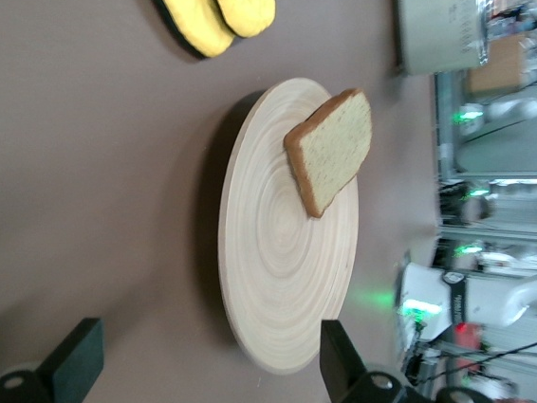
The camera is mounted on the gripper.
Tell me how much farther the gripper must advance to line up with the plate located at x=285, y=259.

about 22.4 centimetres

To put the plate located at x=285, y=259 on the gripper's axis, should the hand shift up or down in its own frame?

down

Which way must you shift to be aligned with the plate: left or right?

right

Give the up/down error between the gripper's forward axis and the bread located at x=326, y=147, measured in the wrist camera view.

8.5 centimetres up

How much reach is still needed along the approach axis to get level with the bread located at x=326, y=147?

about 25.2 centimetres

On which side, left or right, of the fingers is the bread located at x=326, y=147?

right

